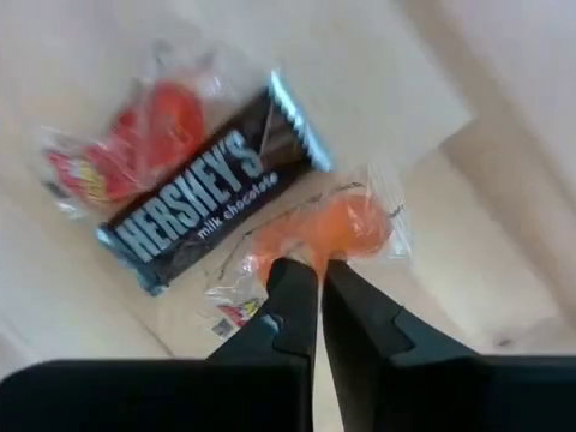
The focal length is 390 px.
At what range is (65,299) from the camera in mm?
138

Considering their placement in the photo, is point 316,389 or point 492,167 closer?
point 492,167

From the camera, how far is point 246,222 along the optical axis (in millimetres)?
120

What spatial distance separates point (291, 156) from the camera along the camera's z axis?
111mm

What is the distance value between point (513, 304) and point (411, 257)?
0.129 ft

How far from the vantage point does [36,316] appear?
0.141m

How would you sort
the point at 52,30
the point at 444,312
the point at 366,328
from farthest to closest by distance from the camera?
the point at 444,312 → the point at 52,30 → the point at 366,328

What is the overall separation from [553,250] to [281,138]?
0.309ft

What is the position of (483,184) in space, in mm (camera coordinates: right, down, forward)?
(60, -10, 119)

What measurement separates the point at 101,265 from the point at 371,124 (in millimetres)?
101

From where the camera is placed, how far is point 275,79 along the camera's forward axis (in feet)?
0.361

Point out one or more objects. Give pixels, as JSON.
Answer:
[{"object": "orange clear-wrapped candy", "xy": [339, 228]}, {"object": "red clear-wrapped candy", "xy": [141, 137]}]

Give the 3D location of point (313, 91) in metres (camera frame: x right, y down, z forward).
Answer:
(0.008, -0.036, 0.114)

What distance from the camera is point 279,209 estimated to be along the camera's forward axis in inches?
4.80

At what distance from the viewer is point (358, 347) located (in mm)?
71

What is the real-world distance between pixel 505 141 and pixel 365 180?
4.3 cm

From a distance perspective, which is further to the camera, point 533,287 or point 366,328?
point 533,287

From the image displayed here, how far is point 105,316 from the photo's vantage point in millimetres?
140
